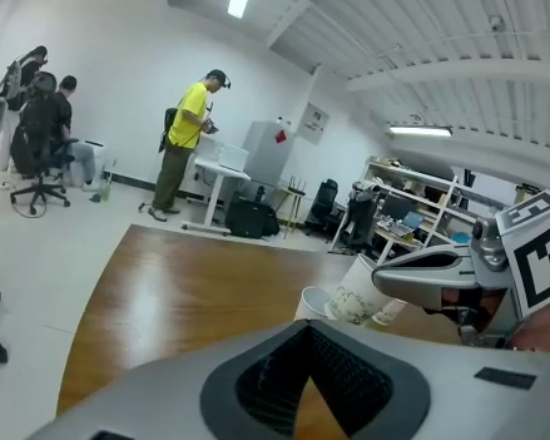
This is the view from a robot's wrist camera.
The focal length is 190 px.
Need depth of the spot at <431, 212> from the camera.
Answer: Maybe 2.47 metres.
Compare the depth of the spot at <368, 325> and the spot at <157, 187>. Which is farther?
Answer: The spot at <157, 187>, by depth.
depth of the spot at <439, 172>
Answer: Somewhere near 3.56 metres.
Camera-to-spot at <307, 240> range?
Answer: 3.12 metres.
